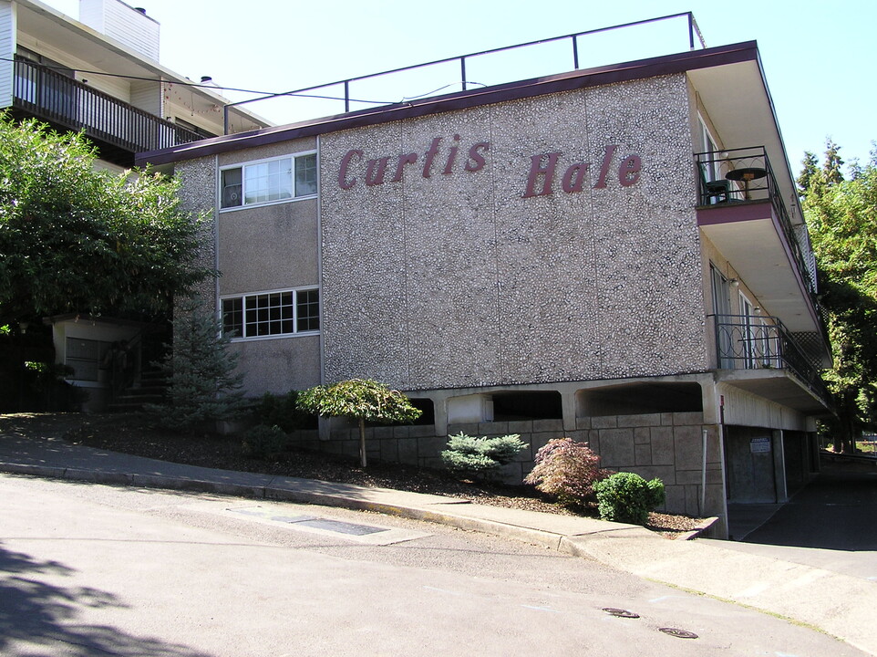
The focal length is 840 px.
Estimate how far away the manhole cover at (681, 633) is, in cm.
682.0
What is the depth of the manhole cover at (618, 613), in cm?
727.3
